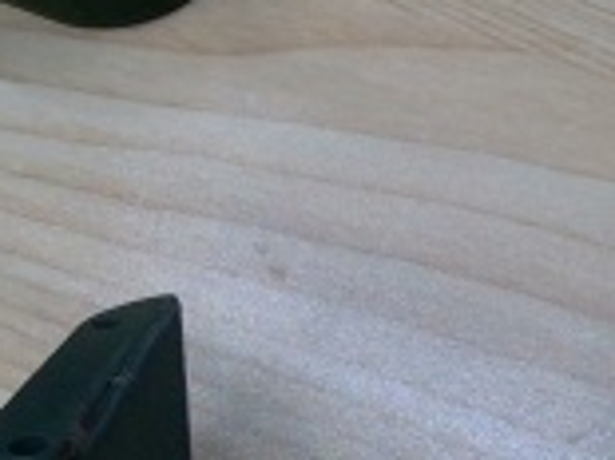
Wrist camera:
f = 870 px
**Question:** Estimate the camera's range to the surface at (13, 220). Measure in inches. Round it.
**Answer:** around 5 inches

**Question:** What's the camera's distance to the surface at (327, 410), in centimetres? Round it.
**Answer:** around 11 centimetres

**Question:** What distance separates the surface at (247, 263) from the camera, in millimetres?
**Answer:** around 121 millimetres

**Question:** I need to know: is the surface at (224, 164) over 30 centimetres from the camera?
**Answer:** no

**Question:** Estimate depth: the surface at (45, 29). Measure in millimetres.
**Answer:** around 150 millimetres

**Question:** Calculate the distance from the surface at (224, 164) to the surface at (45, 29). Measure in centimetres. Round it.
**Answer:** around 4 centimetres

